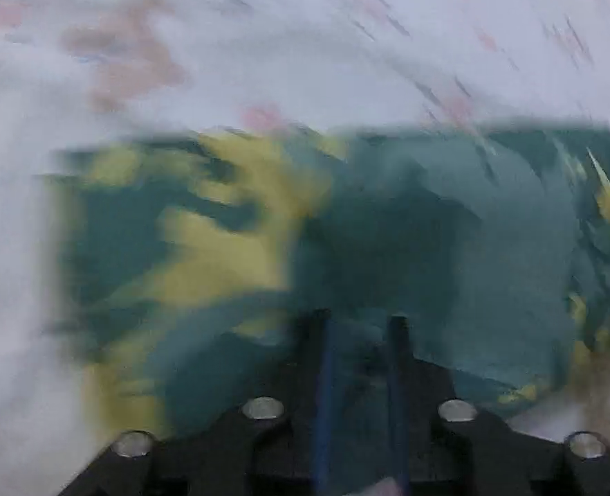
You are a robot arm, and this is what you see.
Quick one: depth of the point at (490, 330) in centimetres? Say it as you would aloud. Fifteen centimetres.
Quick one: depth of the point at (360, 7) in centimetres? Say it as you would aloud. Twenty-two centimetres.
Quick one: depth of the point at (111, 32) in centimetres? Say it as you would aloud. Seventeen centimetres.
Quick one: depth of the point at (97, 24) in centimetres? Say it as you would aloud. Seventeen centimetres.
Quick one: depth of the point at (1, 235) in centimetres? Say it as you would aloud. Fourteen centimetres.
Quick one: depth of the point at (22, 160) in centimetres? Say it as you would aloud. Fifteen centimetres.
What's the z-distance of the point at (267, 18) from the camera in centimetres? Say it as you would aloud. Twenty centimetres.
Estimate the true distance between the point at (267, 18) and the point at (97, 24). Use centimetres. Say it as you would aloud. Nine centimetres.
